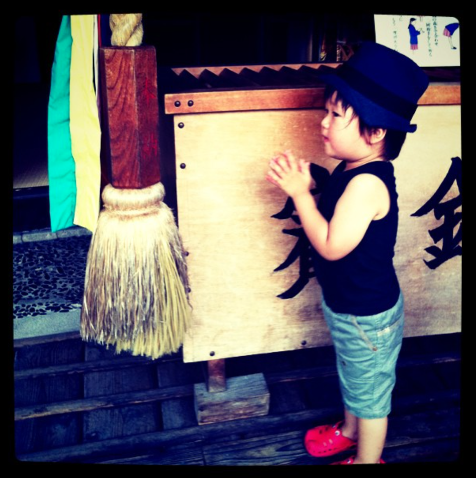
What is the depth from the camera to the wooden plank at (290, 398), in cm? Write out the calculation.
Opposite edges: (270, 405), (305, 405)
True size parallel to the image plane ≈ 14.1 cm
Size in the image = 305 - 270 = 35 px
Focal length ≈ 510 px
Depth = focal length * true size / size in the image = 510 * 14.1 / 35 = 205.5 cm
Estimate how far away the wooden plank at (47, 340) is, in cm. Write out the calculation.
Opposite edges: (13, 345), (79, 333)
True size parallel to the image plane ≈ 30.1 cm
Size in the image = sqrt((79 - 13)^2 + (345 - 333)^2) = 67 px
Depth = focal length * true size / size in the image = 510 * 30.1 / 67 = 229.1 cm
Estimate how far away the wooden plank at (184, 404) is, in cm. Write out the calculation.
Opposite edges: (179, 358), (187, 427)
True size parallel to the image plane ≈ 27.0 cm
Size in the image = sqrt((187 - 179)^2 + (427 - 358)^2) = 69 px
Depth = focal length * true size / size in the image = 510 * 27.0 / 69 = 199.6 cm
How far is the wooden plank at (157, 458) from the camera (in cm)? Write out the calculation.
Opposite edges: (98, 462), (204, 461)
True size parallel to the image plane ≈ 35.7 cm
Size in the image = sqrt((204 - 98)^2 + (462 - 461)^2) = 106 px
Depth = focal length * true size / size in the image = 510 * 35.7 / 106 = 171.8 cm
